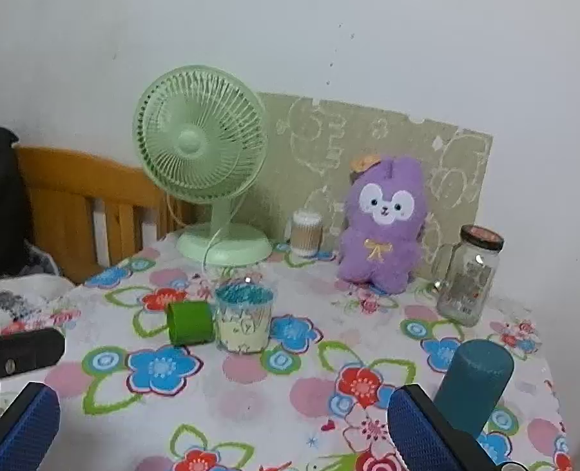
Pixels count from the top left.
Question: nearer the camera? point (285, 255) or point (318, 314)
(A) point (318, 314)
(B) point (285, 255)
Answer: A

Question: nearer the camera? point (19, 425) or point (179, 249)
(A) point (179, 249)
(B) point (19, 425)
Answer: B

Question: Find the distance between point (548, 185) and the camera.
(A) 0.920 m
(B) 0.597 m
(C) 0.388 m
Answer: B

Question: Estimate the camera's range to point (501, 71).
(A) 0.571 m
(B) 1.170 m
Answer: A

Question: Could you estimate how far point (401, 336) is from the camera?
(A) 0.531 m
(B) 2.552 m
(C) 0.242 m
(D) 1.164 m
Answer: A

